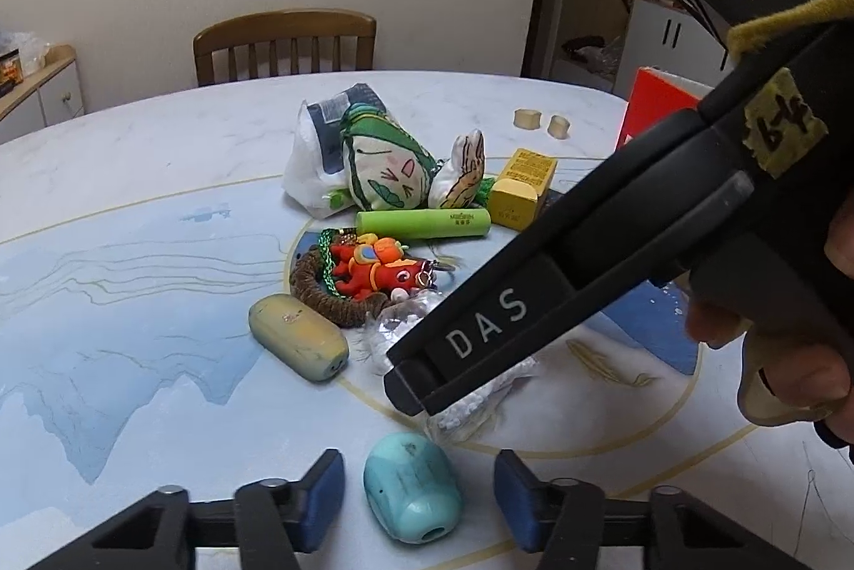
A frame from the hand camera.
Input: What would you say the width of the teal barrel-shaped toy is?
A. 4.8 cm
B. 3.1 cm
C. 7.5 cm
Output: B.
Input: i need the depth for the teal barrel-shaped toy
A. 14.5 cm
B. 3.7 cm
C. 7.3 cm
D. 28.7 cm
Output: A.
